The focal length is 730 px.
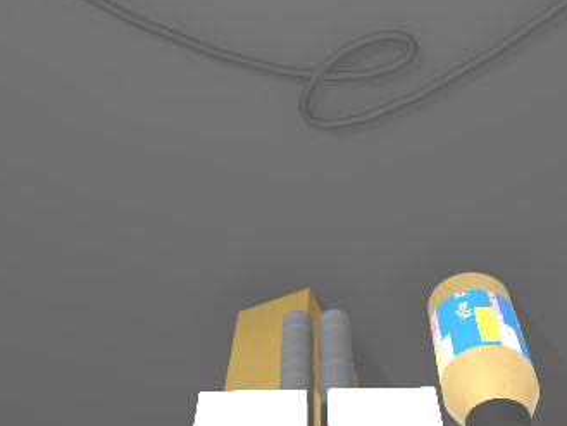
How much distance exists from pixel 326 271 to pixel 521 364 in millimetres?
112

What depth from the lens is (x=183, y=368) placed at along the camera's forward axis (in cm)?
44.6

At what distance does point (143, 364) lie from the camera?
44.6 centimetres

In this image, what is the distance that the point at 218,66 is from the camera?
344 mm

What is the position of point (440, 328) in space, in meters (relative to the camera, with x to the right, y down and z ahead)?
(0.081, 0.059, 0.379)

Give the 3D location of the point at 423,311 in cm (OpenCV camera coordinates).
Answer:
(7.8, 5.5, 41.2)

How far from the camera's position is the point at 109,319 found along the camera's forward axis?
430 millimetres

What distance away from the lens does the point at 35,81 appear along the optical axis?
354 mm

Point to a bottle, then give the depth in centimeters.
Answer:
(485, 369), 33.9 centimeters

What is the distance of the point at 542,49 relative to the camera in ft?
1.077

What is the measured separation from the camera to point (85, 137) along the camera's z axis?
1.209 feet

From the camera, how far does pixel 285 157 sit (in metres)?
0.367
